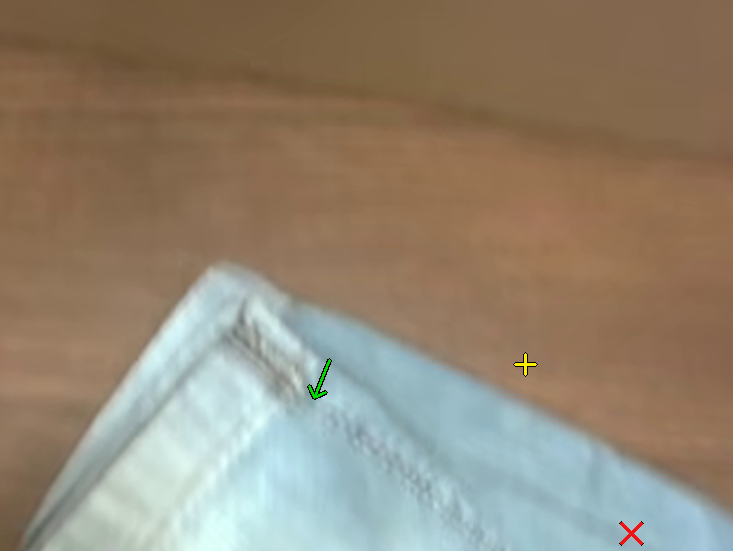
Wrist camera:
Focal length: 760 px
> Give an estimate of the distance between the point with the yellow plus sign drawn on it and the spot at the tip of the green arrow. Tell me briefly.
Approximately 0.098 metres.
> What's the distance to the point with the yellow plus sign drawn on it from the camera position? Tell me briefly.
0.349 metres or so.
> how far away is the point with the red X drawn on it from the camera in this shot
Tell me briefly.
About 0.331 metres from the camera.
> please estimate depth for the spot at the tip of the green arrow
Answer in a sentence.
That's 0.313 metres.
